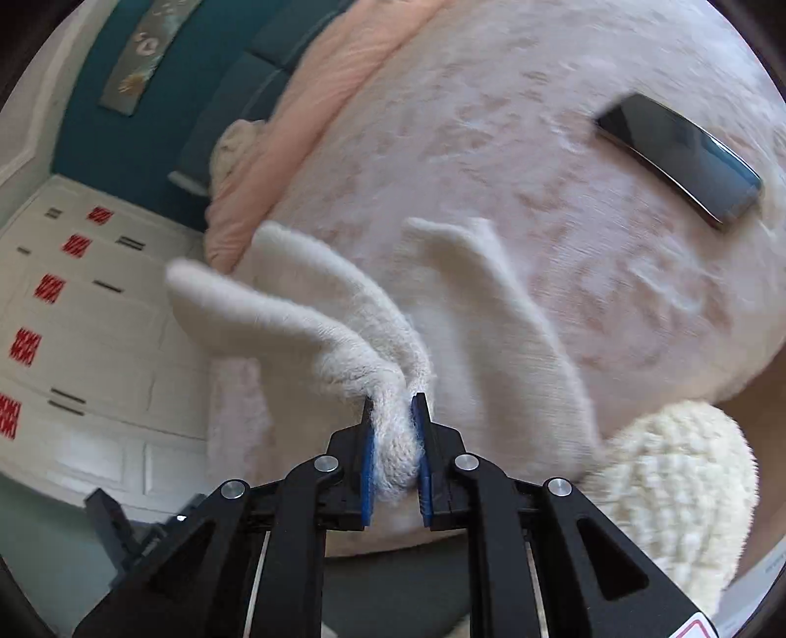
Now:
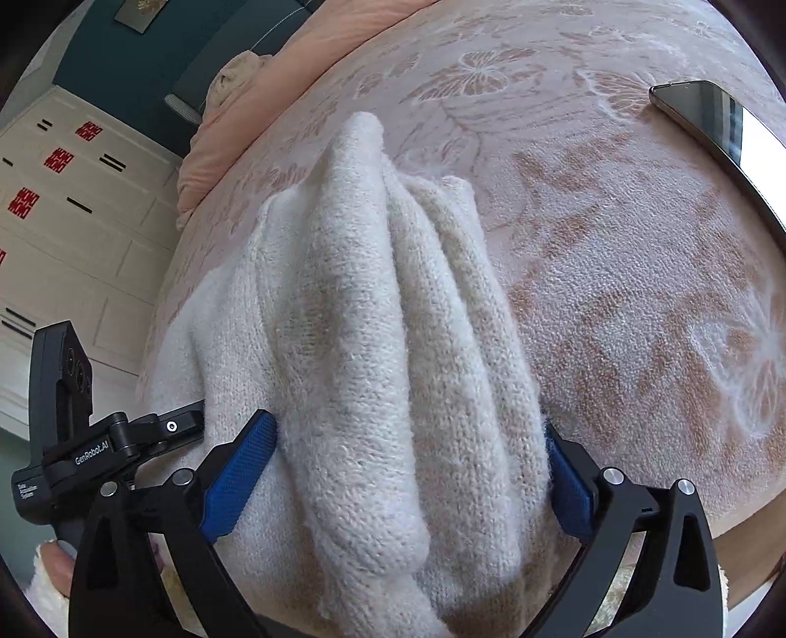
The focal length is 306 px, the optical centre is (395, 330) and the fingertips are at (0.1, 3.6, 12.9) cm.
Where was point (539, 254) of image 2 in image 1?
[543, 252]
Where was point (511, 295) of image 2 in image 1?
[534, 280]
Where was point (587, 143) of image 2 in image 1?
[558, 176]
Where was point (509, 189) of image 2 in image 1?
[518, 217]
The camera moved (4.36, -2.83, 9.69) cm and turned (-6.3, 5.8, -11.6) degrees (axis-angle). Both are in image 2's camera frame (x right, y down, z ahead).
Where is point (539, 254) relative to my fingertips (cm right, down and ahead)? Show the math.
Same point in image 1: (543, 252)
Lens distortion: too large to triangulate
Depth by eye ~ 11.5 cm
Right of the camera ~ 6.0 cm
Down from the camera ~ -3.2 cm
From the fingertips = (right, down, depth) - fingertips = (6.0, -3.2, 11.5) - (0.1, 3.6, 12.9) = (5.9, -6.8, -1.4) cm
Would closing now pinch that exact spot? no
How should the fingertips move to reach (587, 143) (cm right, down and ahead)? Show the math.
Same point in image 1: (558, 176)
Lens distortion: too large to triangulate
Depth by eye ~ 11.5 cm
Right of the camera ~ 10.2 cm
Down from the camera ~ -9.9 cm
From the fingertips = (right, down, depth) - fingertips = (10.2, -9.9, 11.5) - (0.1, 3.6, 12.9) = (10.1, -13.5, -1.4) cm
Would closing now pinch that exact spot? no
